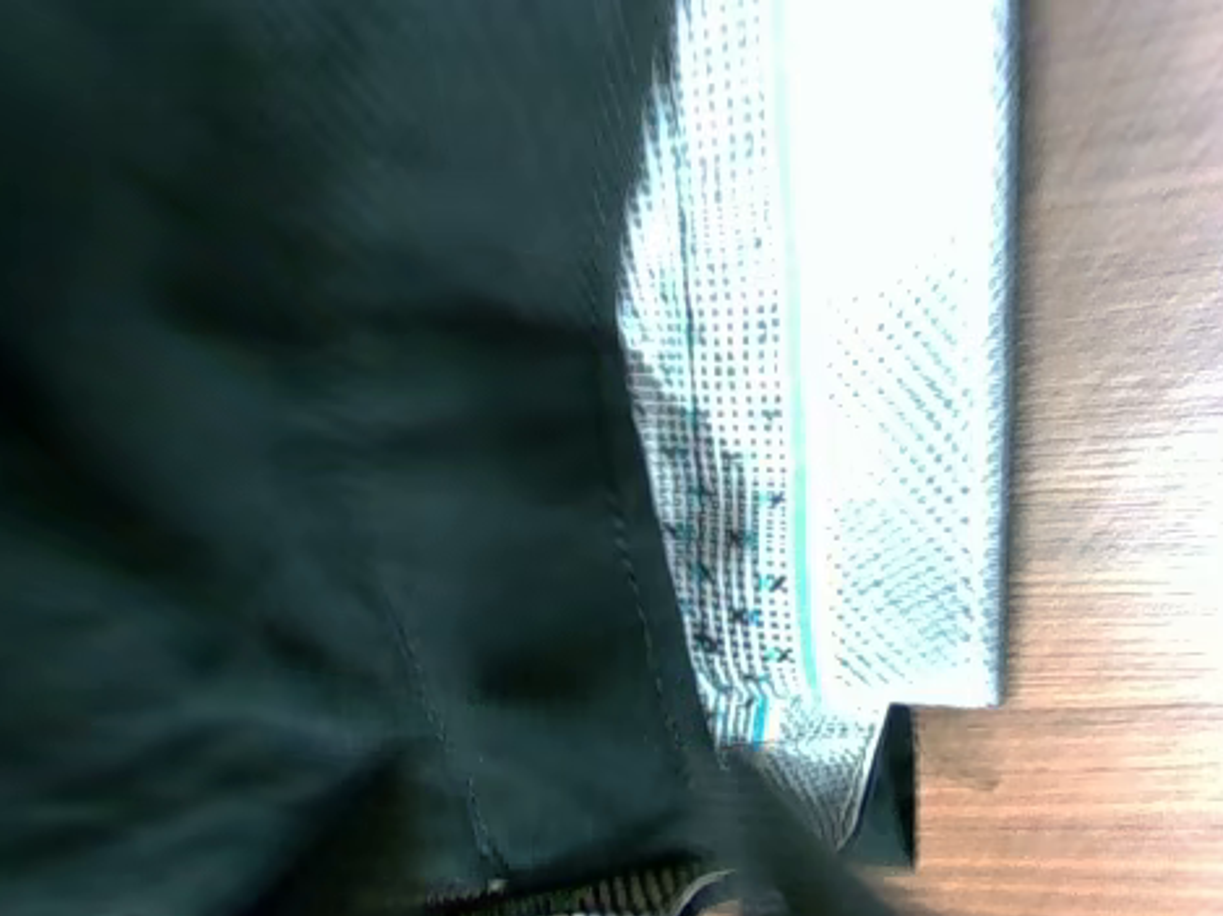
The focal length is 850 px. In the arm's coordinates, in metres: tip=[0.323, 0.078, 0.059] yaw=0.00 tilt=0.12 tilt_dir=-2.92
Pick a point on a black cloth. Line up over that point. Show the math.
Black cloth: at (178, 444)
Going straight down, the gripper lands at: (623, 539)
Error right in the image ≈ -0.078 m
Error up in the image ≈ 0.012 m
Image right, in the arm's axes = (cos(yaw), sin(yaw)) = (cos(0.00), sin(0.00)) = (1.000, 0.000)
Image up, in the arm's axes = (-sin(yaw), cos(yaw)) = (0.000, 1.000)
Move = error right × image right + error up × image up = -0.078 × (1.000, 0.000) + 0.012 × (0.000, 1.000) = (-0.078, 0.012) m
Goal = tip + move = (0.323, 0.078) + (-0.078, 0.012) = (0.245, 0.090) m
Distance to move = √((-0.078)² + 0.012²) = 0.079 m
Lined up before moving (within 0.02 m)? 0.079 ≥ 0.02, so no
